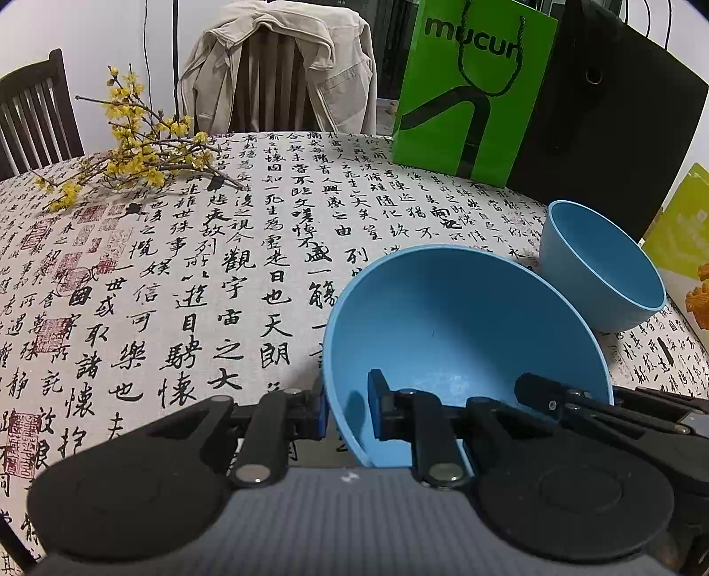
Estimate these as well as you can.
- farther from lens, the tablecloth at (177, 275) or the spot at (273, 412): The tablecloth at (177, 275).
- the spot at (160, 77) camera distance: 43.7 inches.
- est. distance the spot at (422, 433) to the spot at (266, 196): 12.4 inches.
- farther from lens, the spot at (209, 270) or the spot at (266, 196): The spot at (266, 196).
